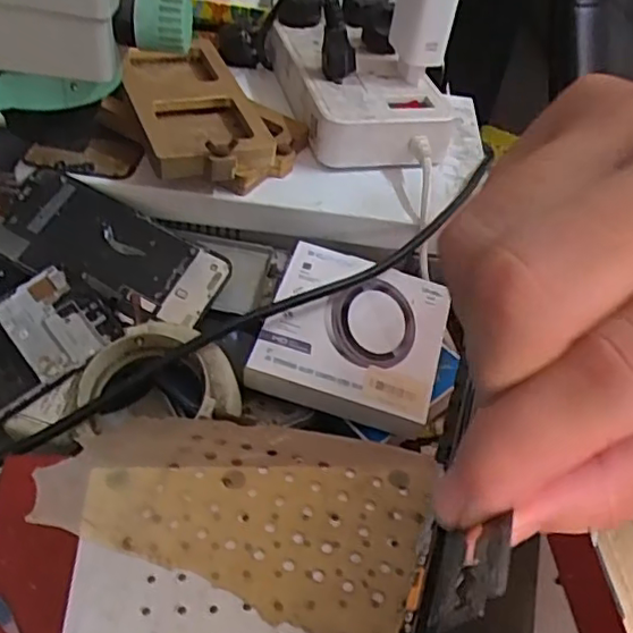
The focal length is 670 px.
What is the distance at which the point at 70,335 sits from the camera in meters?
0.371

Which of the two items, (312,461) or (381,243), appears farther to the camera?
(381,243)

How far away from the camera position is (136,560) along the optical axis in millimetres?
215

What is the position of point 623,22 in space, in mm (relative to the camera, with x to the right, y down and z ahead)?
(475, -456, 1038)

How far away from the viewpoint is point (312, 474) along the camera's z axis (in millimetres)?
244

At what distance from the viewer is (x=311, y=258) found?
0.433 meters

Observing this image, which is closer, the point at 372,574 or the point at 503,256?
the point at 503,256

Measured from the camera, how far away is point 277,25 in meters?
0.567

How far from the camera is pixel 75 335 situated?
1.220 ft

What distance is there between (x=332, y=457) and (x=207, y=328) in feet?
0.632

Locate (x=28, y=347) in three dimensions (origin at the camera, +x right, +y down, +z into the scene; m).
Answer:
(-0.158, 0.017, 0.368)

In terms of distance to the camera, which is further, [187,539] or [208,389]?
[208,389]

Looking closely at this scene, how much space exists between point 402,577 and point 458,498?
0.299ft

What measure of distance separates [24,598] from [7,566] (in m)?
0.015

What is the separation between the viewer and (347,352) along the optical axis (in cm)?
39.0

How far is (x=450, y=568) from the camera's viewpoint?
14.7 centimetres

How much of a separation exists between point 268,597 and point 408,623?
85 mm

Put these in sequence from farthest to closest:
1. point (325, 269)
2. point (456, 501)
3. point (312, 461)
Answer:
point (325, 269) > point (312, 461) > point (456, 501)

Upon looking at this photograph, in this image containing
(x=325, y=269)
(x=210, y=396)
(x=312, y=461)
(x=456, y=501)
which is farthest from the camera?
(x=325, y=269)

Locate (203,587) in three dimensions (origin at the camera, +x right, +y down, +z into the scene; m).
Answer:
(-0.036, 0.086, 0.212)

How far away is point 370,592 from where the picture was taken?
0.217 metres

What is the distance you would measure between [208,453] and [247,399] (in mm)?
146

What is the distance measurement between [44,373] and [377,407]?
180 millimetres
